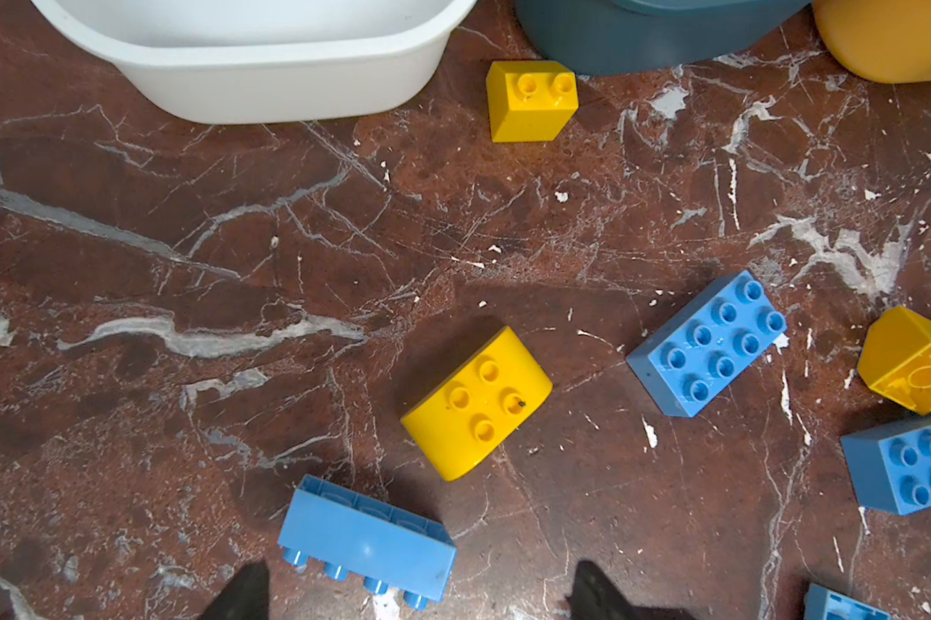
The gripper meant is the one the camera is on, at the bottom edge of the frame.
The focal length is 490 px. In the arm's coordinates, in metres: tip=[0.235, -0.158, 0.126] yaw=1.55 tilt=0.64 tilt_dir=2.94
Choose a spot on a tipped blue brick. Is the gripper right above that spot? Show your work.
Tipped blue brick: pixel (365, 544)
Going straight down, the gripper lands at: (378, 489)
Error right in the picture ≈ -0.006 m
Error up in the picture ≈ -0.013 m
Picture right, in the arm's axes = (cos(yaw), sin(yaw)) = (cos(1.55), sin(1.55)) = (0.021, 1.000)
Picture up, in the arm's axes = (-sin(yaw), cos(yaw)) = (-1.000, 0.021)
Move = error right × picture right + error up × picture up = -0.006 × (0.021, 1.000) + (-0.013) × (-1.000, 0.021) = (0.013, -0.006) m
New position = tip + move = (0.235, -0.158) + (0.013, -0.006) = (0.248, -0.164) m
Length of the move = √(0.013² + (-0.006)²) = 0.014 m
Lined up (within 0.02 m)? 0.014 < 0.02, so yes
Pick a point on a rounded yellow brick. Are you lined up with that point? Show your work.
Rounded yellow brick: pixel (474, 402)
Going straight down, the gripper lands at: (378, 489)
Error right in the picture ≈ 0.038 m
Error up in the picture ≈ 0.035 m
Picture right, in the arm's axes = (cos(yaw), sin(yaw)) = (cos(1.55), sin(1.55)) = (0.021, 1.000)
Picture up, in the arm's axes = (-sin(yaw), cos(yaw)) = (-1.000, 0.021)
Move = error right × picture right + error up × picture up = 0.038 × (0.021, 1.000) + 0.035 × (-1.000, 0.021) = (-0.034, 0.039) m
New position = tip + move = (0.235, -0.158) + (-0.034, 0.039) = (0.201, -0.119) m
Length of the move = √((-0.034)² + 0.039²) = 0.052 m
Lined up (within 0.02 m)? 0.052 ≥ 0.02, so no
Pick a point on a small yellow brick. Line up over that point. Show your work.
Small yellow brick: pixel (530, 98)
Going straight down, the gripper lands at: (378, 489)
Error right in the picture ≈ 0.063 m
Error up in the picture ≈ 0.156 m
Picture right, in the arm's axes = (cos(yaw), sin(yaw)) = (cos(1.55), sin(1.55)) = (0.021, 1.000)
Picture up, in the arm's axes = (-sin(yaw), cos(yaw)) = (-1.000, 0.021)
Move = error right × picture right + error up × picture up = 0.063 × (0.021, 1.000) + 0.156 × (-1.000, 0.021) = (-0.155, 0.066) m
New position = tip + move = (0.235, -0.158) + (-0.155, 0.066) = (0.080, -0.092) m
Length of the move = √((-0.155)² + 0.066²) = 0.168 m
Lined up before moving (within 0.02 m)? 0.168 ≥ 0.02, so no
